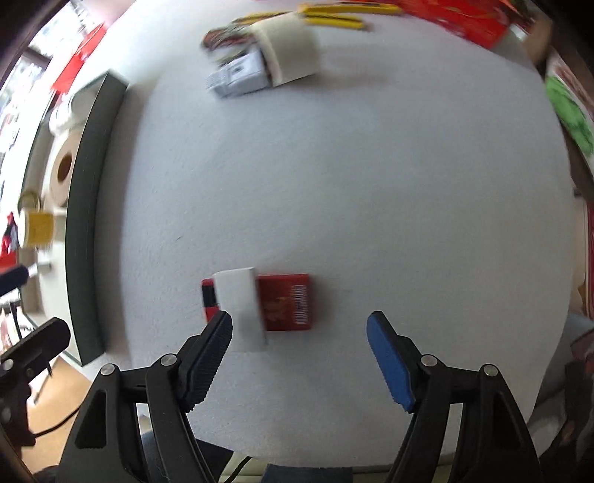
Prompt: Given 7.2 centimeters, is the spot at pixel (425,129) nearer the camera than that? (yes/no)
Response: No.

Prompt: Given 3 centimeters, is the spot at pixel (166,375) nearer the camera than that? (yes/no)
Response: No.

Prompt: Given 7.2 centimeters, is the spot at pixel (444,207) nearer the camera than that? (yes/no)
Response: No.

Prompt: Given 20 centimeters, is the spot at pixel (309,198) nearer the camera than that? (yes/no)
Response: Yes.

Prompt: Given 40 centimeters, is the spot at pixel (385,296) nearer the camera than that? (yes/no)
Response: Yes.

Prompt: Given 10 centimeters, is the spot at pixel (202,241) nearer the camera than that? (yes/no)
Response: No.

